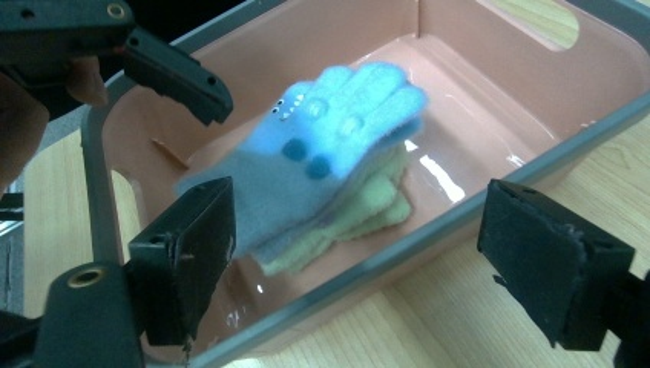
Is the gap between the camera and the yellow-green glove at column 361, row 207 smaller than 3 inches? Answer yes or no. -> no
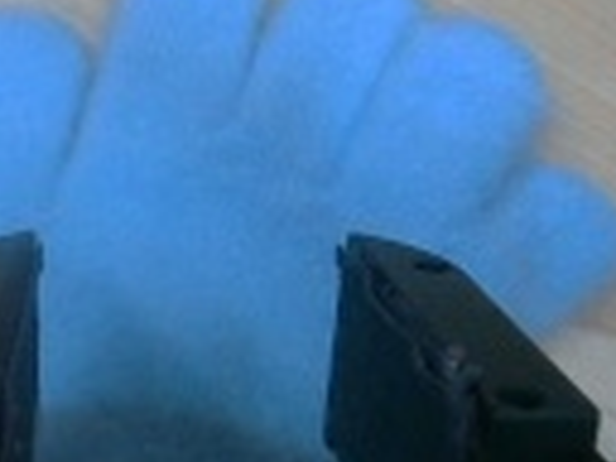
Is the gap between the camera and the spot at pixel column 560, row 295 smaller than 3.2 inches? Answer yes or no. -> no
